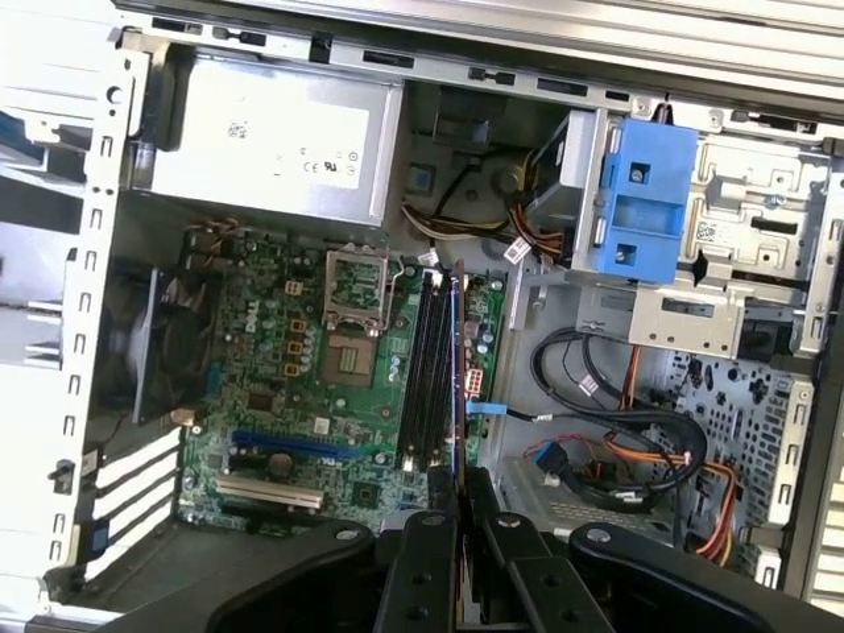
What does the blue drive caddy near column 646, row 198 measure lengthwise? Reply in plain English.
The actual length of the blue drive caddy near column 646, row 198 is close to 81 mm.

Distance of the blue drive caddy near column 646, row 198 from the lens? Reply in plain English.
The range from the camera to the blue drive caddy near column 646, row 198 is 272 mm.

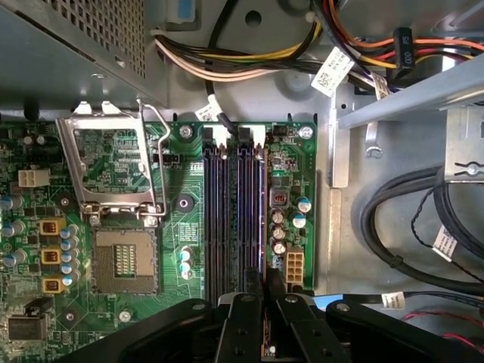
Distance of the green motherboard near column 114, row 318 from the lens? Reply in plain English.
The range from the camera to the green motherboard near column 114, row 318 is 192 mm.

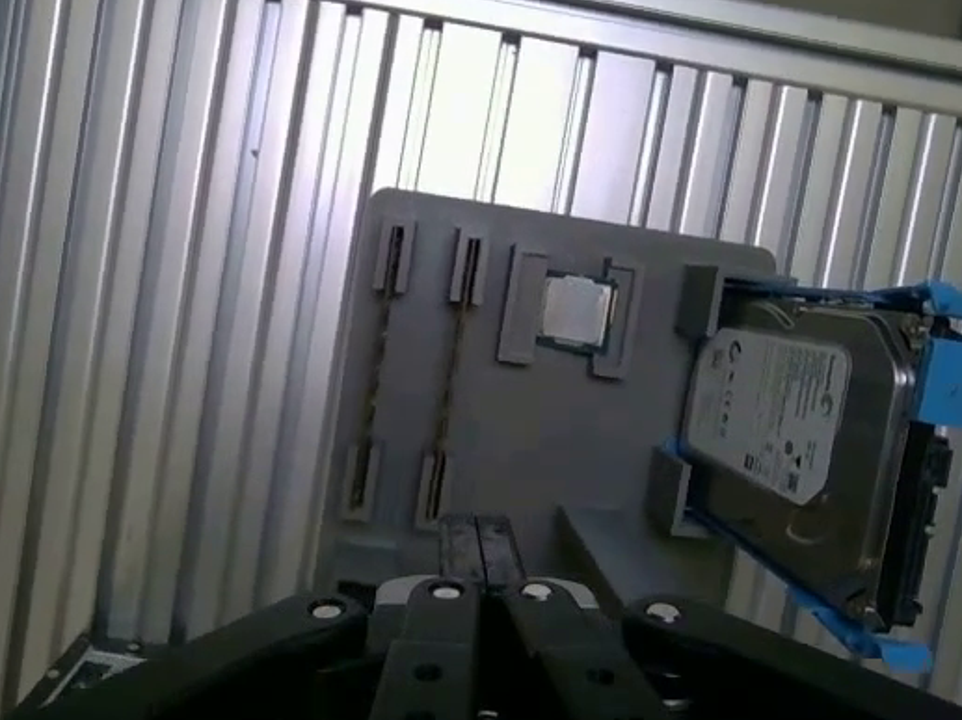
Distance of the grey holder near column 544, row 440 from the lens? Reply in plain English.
The range from the camera to the grey holder near column 544, row 440 is 367 mm.

